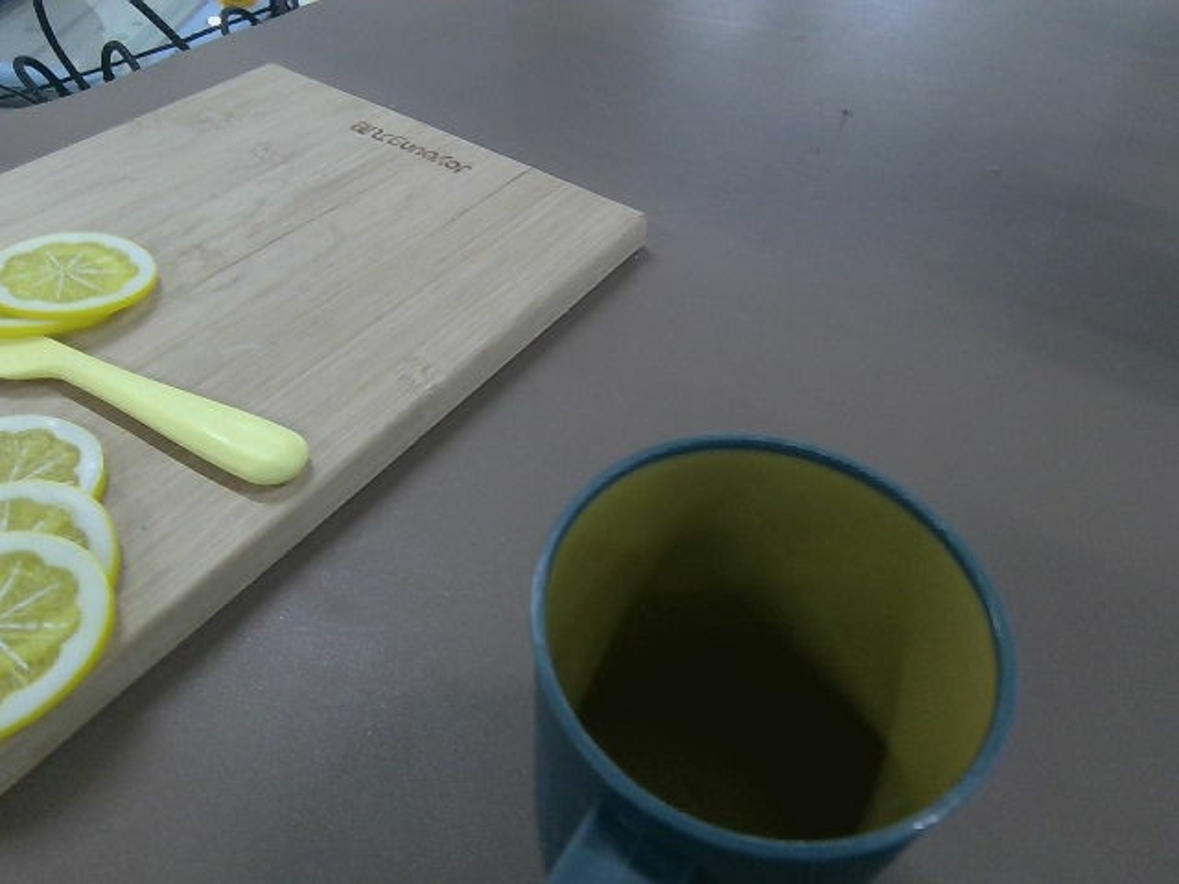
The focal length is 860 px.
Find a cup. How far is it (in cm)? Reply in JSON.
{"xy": [776, 654], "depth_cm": 20.4}
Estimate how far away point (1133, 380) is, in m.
0.348
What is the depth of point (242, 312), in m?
0.314
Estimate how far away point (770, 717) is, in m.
0.213
